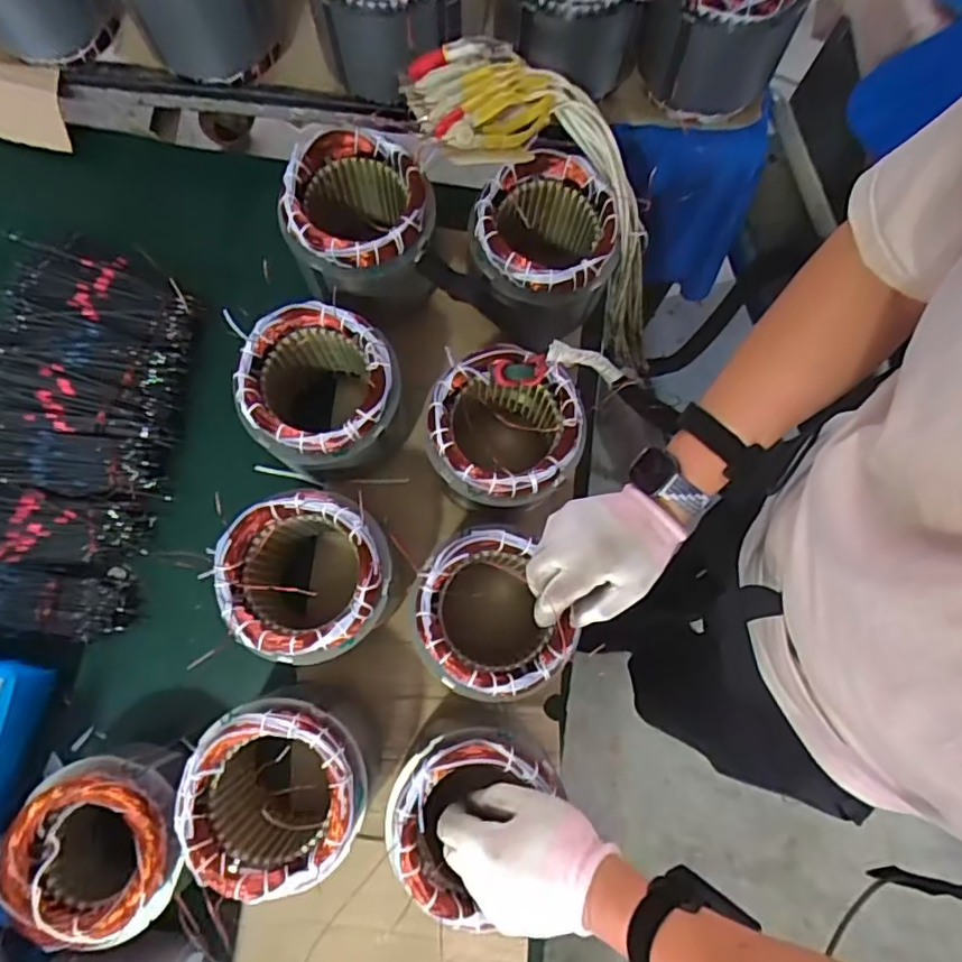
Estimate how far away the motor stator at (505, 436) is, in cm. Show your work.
Edges: (505, 344), (505, 508)
Real size ≈ 16.4 cm
Apparent size = 508 − 344 = 164 px
Focal length ≈ 640 px
Depth = focal length × real size ÷ apparent size = 640 × 16.4 ÷ 164 = 64.0 cm
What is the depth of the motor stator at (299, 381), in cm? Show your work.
Edges: (313, 299), (311, 474)
Real size ≈ 17.8 cm
Apparent size = √((313 − 311)² + (474 − 299)²) = 175 px
Depth = focal length × real size ÷ apparent size = 640 × 17.8 ÷ 175 = 65.1 cm
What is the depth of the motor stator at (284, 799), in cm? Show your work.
Edges: (273, 697), (273, 901)
Real size ≈ 18.8 cm
Apparent size = 901 − 697 = 204 px
Depth = focal length × real size ÷ apparent size = 640 × 18.8 ÷ 204 = 59.0 cm
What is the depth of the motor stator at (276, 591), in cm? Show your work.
Edges: (211, 573), (392, 573)
Real size ≈ 17.0 cm
Apparent size = 392 − 211 = 181 px
Depth = focal length × real size ÷ apparent size = 640 × 17.0 ÷ 181 = 60.1 cm
